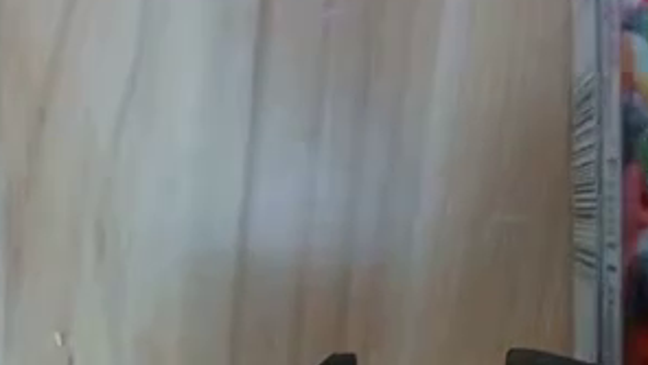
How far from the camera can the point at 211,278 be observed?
0.14 m

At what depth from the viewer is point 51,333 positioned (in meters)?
0.14

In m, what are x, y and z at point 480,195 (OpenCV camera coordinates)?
(0.029, 0.003, 0.128)

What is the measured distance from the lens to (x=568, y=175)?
4.94 inches

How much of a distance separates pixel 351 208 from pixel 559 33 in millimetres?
48

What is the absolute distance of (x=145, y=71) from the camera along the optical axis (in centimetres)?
14.0

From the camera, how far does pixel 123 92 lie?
140 mm

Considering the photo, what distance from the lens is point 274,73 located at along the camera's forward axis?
0.444 ft

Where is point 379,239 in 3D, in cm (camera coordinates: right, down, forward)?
(1.0, 1.1, 13.1)

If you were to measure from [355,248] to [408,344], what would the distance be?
2.0 cm

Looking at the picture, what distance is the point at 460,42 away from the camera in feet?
0.42

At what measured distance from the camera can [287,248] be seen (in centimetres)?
13.4

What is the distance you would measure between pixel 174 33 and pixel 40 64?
0.03 metres

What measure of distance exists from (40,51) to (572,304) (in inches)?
4.41

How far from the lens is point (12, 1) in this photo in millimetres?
145

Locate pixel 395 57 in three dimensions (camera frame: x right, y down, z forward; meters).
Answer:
(0.013, -0.022, 0.131)

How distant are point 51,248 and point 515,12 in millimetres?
99
